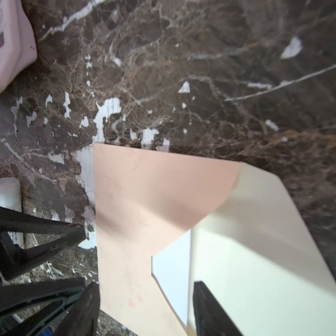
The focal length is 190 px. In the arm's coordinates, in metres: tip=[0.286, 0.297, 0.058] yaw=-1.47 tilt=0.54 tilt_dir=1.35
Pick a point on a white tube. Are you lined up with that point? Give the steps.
White tube: pixel (7, 192)
Where the gripper would land: (174, 228)
Gap right in the image: about -0.189 m
Gap up in the image: about -0.010 m (measured parallel to the ground, though from here the point appears above the landing spot)
Image right, in the arm's axes = (cos(yaw), sin(yaw)) = (cos(-1.47), sin(-1.47)) = (0.101, -0.995)
Image up, in the arm's axes = (-sin(yaw), cos(yaw)) = (0.995, 0.101)
Move = gap right * image right + gap up * image up = -0.189 * (0.101, -0.995) + (-0.010) * (0.995, 0.101) = (-0.029, 0.187) m
Target = tip + move = (0.286, 0.297) + (-0.029, 0.187) = (0.257, 0.484) m
Length of the move = sqrt((-0.029)^2 + 0.187^2) = 0.189 m
Lined up (within 0.02 m)? 0.189 >= 0.02, so no
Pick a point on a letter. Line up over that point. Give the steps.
Letter: pixel (175, 262)
Where the gripper would land: (174, 228)
Gap right in the image: about 0.002 m
Gap up in the image: about -0.025 m
Image right, in the arm's axes = (cos(yaw), sin(yaw)) = (cos(-1.47), sin(-1.47)) = (0.101, -0.995)
Image up, in the arm's axes = (-sin(yaw), cos(yaw)) = (0.995, 0.101)
Move = gap right * image right + gap up * image up = 0.002 * (0.101, -0.995) + (-0.025) * (0.995, 0.101) = (-0.025, -0.005) m
Target = tip + move = (0.286, 0.297) + (-0.025, -0.005) = (0.261, 0.292) m
Length of the move = sqrt((-0.025)^2 + (-0.005)^2) = 0.025 m
Lined up already (within 0.02 m)? 0.025 >= 0.02, so no
